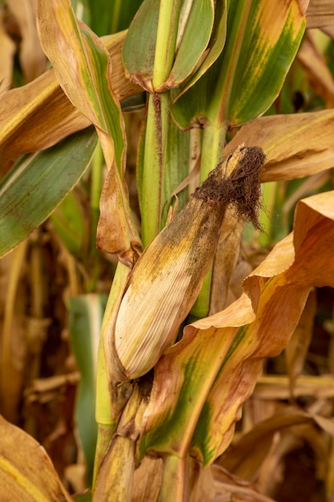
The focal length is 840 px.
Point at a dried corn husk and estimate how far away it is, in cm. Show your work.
Pixel: (182, 261)
Edge pixels: (121, 362), (252, 147)
Size in the image = √((252 − 121)² + (362 − 147)²) = 252 px
Actual size ≈ 22.2 cm
Distance from the camera = focal length × actual size ÷ size in the image = 840 × 22.2 ÷ 252 = 74.0 cm
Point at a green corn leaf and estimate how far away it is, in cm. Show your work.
Pixel: (87, 367)
Edge pixels: (86, 295), (89, 484)
Size in the image = √((89 − 86)² + (484 − 295)²) = 189 px
Actual size ≈ 25.7 cm
Distance from the camera = focal length × actual size ÷ size in the image = 840 × 25.7 ÷ 189 = 114.2 cm
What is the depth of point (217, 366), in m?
0.82
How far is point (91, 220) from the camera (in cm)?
122.4
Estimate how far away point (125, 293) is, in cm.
75.8
